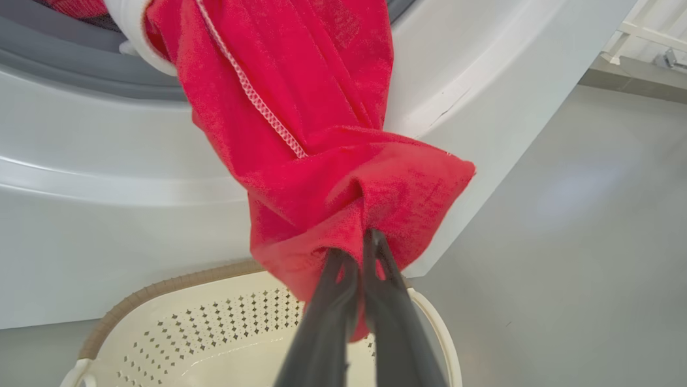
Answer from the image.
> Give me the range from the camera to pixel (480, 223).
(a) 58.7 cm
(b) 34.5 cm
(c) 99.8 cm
(a) 58.7 cm
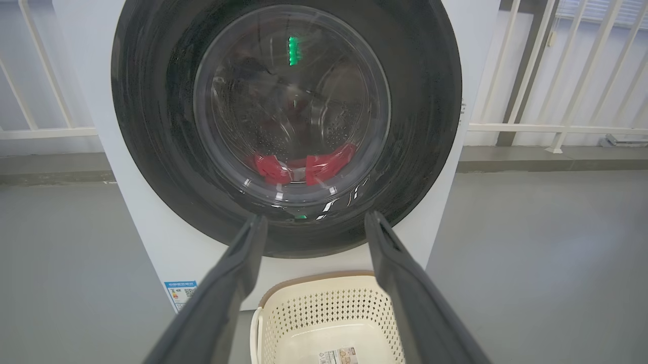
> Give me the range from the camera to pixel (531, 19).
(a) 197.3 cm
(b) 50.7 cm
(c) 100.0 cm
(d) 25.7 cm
(c) 100.0 cm
